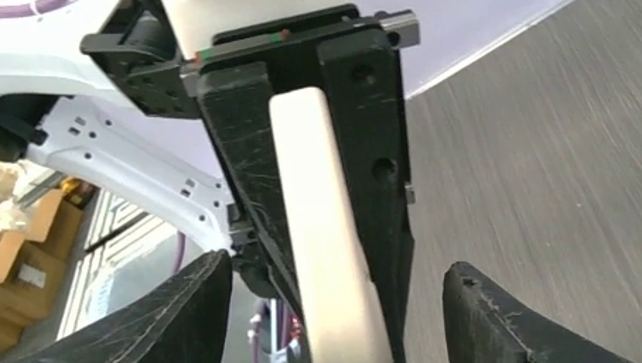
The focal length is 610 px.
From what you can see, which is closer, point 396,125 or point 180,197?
point 396,125

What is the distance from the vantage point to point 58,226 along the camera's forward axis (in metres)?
3.200

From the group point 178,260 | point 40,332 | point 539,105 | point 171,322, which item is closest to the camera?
point 171,322

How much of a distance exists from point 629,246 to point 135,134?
0.430 metres

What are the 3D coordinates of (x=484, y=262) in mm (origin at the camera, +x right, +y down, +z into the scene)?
(154, 76, 570)

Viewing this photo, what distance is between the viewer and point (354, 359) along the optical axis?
0.101 metres

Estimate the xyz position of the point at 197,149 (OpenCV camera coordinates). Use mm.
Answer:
(-179, -47, 900)

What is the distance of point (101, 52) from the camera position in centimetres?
32.9

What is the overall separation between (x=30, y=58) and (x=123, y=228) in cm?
76.0

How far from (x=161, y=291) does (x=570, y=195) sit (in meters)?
0.506

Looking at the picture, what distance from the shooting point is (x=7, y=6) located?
39.3 centimetres

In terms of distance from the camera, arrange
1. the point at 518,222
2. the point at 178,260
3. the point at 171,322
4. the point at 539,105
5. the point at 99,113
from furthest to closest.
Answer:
the point at 178,260 > the point at 539,105 > the point at 518,222 > the point at 99,113 > the point at 171,322

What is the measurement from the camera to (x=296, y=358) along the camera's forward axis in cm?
65.2

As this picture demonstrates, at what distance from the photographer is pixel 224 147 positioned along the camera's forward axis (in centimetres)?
19.4

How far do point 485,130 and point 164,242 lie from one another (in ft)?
1.797

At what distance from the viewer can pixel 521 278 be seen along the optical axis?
0.534 m

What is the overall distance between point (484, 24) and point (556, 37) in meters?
0.131

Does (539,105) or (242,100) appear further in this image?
(539,105)

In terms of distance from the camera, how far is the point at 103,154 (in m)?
0.520

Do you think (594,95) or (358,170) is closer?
(358,170)

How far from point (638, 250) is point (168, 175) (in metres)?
0.401

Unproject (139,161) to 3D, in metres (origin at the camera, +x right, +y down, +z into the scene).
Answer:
(-0.157, -0.017, 0.537)

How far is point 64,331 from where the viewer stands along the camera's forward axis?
101.8 centimetres
